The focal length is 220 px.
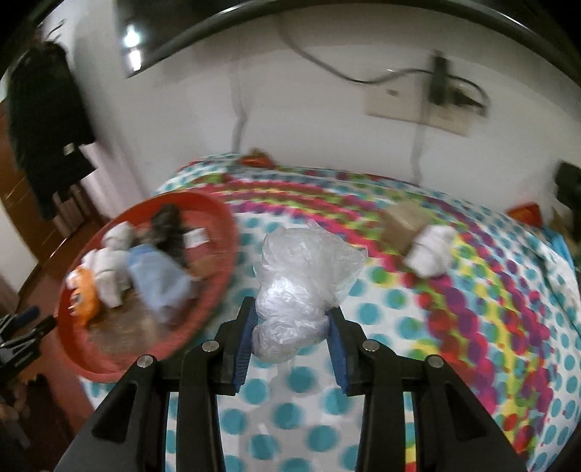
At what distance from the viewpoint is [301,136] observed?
1.290ft

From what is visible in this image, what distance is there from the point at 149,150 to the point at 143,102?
195 millimetres

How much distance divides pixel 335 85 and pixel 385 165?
0.552 ft

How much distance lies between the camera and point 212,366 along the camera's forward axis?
6.8 cm

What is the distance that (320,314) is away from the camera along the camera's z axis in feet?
0.329

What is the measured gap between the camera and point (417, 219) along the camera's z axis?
8.84 inches

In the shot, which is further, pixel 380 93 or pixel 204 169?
pixel 204 169

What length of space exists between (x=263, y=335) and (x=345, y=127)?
367mm

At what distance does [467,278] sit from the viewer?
206 mm

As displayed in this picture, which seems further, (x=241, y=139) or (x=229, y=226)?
(x=241, y=139)

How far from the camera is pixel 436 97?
22.5cm

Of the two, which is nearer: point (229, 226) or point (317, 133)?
point (229, 226)

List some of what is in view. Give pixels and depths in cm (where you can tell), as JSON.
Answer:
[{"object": "round red tray", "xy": [218, 218], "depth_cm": 31.5}, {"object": "rolled white sock", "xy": [432, 251], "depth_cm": 20.2}, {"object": "orange toy", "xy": [85, 294]}, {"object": "crumpled clear plastic bag", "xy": [305, 287]}, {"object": "brown cardboard box", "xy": [407, 222], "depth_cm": 22.5}, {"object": "blue cloth", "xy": [160, 283], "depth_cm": 20.5}]

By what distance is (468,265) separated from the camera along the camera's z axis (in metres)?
0.217

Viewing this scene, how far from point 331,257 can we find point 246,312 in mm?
51

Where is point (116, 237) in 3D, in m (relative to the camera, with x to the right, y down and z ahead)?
(-0.281, -0.015, 0.284)

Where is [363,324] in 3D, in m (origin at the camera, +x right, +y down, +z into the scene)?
(0.070, 0.074, 0.195)

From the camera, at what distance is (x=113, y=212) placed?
4.459ft
